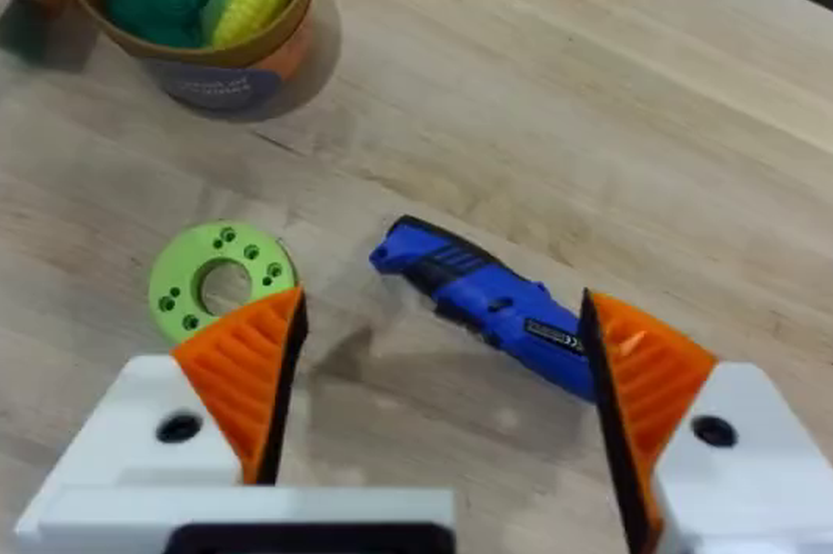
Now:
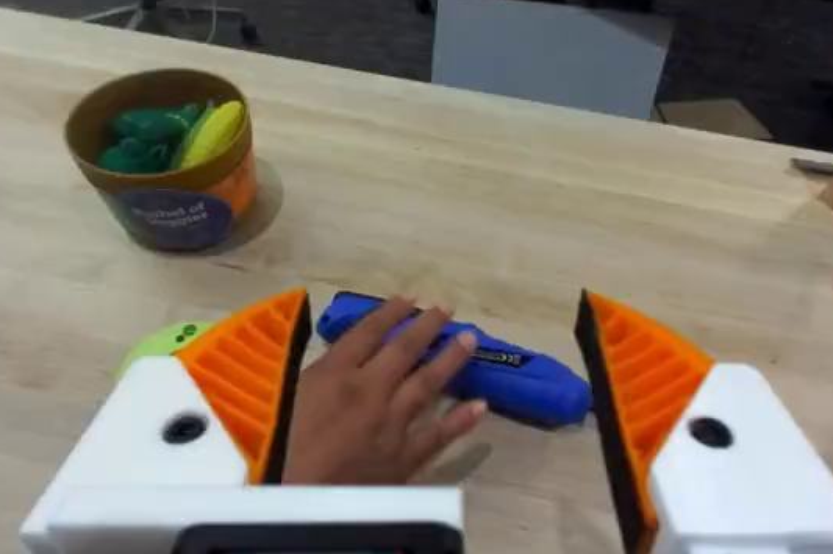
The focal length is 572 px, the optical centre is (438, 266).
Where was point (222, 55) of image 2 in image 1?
out of view
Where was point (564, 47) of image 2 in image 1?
out of view
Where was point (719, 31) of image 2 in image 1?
out of view
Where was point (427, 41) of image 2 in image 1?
out of view
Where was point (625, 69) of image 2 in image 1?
out of view
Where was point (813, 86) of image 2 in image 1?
out of view
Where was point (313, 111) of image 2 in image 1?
out of view
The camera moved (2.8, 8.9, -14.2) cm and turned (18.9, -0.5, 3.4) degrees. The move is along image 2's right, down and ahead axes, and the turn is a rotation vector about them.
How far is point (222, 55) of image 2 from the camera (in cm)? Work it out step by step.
Match in image 1: out of view, so can't triangulate
Depth ≈ 66.0 cm
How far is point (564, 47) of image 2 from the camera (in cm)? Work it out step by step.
Match in image 1: out of view, so can't triangulate
Depth ≈ 172.6 cm
